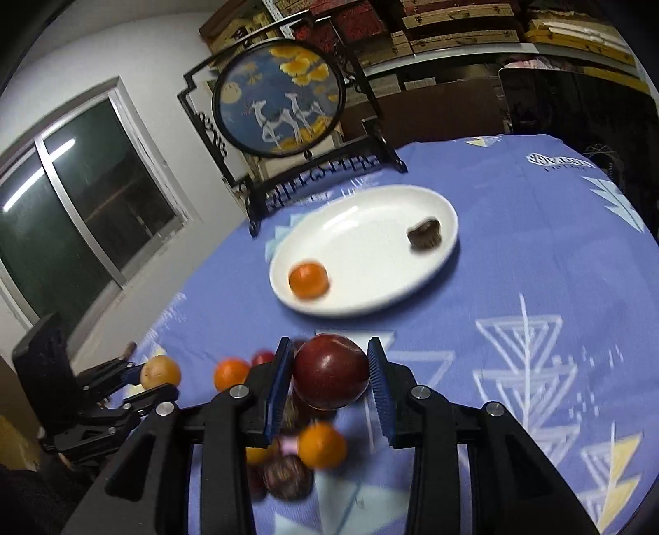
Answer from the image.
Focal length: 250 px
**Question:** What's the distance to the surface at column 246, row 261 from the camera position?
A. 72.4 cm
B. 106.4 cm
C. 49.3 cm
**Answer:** C.

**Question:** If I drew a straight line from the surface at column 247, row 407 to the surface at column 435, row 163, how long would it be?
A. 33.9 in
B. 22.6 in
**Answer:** B.

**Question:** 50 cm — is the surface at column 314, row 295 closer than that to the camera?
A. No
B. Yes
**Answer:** B.

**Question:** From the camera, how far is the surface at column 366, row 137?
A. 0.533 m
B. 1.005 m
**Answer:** A.

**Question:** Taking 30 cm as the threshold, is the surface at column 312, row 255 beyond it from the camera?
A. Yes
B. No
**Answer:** A.

